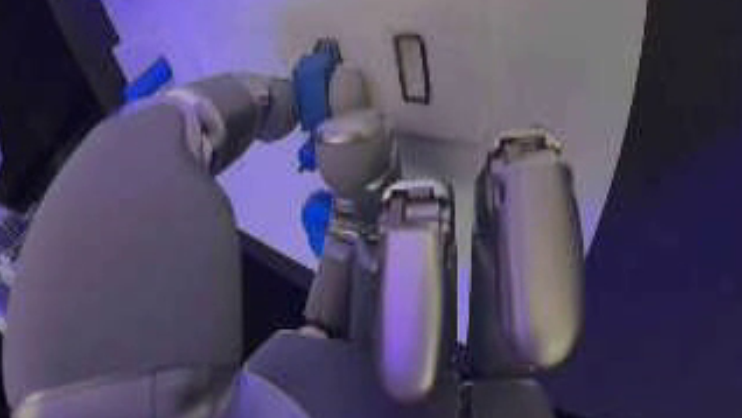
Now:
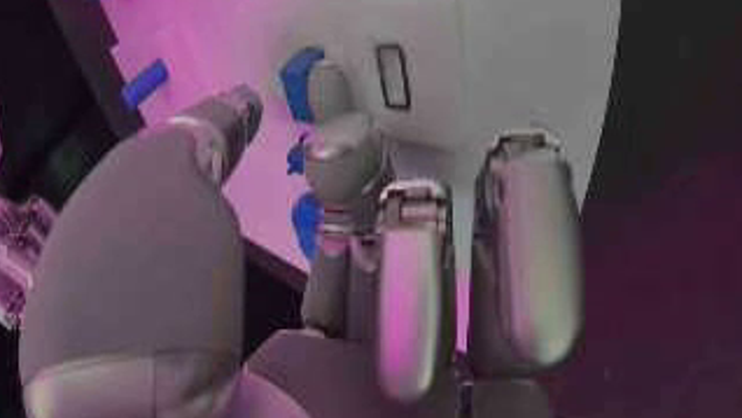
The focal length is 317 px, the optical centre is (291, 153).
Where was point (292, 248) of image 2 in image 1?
[300, 247]
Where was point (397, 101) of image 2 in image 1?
[416, 94]
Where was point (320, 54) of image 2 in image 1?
[334, 46]
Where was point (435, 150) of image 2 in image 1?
[456, 145]
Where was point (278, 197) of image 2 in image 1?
[288, 195]
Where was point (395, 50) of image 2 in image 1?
[415, 40]
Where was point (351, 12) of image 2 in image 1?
[367, 1]
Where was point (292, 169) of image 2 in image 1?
[303, 166]
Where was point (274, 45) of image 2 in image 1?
[284, 38]
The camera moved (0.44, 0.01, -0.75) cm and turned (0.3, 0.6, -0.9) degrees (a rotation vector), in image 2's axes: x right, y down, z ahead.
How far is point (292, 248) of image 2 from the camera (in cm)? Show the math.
In image 1: (300, 247)
Lens distortion: too large to triangulate
Estimated depth ≈ 29.5 cm
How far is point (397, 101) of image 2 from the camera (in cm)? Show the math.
In image 1: (416, 94)
Lens distortion: too large to triangulate
Estimated depth ≈ 12.5 cm
